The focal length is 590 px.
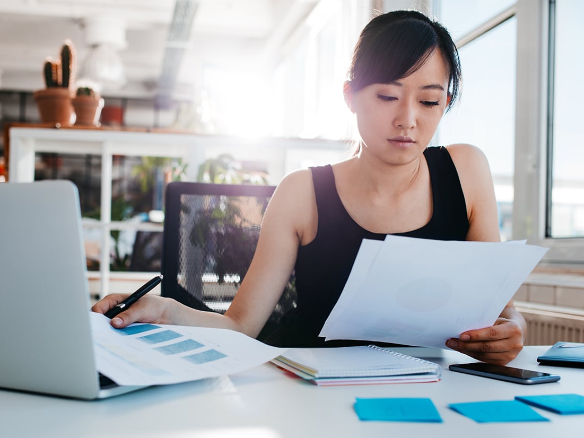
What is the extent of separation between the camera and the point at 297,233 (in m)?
1.21

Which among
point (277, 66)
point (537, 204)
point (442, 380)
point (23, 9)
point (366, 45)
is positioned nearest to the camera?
point (442, 380)

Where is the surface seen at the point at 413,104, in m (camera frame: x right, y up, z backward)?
(0.21, 0.20, -1.03)

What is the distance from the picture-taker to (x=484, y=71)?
8.55 feet

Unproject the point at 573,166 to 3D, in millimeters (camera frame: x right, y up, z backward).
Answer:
(987, 185, -2071)

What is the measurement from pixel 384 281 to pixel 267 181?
2.10 m

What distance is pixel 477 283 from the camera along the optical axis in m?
0.73

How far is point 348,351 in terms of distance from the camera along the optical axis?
795 millimetres

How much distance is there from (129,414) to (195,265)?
31.4 inches

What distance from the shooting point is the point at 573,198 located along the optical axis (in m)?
2.07

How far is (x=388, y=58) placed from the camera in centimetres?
104

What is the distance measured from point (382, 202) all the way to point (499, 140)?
1.45m

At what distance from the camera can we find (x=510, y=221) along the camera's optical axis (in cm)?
237

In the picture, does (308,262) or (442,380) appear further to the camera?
(308,262)

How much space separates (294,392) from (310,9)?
17.6ft

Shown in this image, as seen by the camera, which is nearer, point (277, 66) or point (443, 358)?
point (443, 358)

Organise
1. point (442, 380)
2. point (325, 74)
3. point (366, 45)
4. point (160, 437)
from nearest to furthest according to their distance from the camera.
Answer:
point (160, 437)
point (442, 380)
point (366, 45)
point (325, 74)

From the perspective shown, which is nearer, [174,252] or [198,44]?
[174,252]

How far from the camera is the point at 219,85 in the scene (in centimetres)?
856

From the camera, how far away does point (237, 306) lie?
1.07 m

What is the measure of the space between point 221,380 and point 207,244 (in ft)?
2.26

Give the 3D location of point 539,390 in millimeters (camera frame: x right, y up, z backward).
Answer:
(277, -191, -659)

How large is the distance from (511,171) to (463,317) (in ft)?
5.79
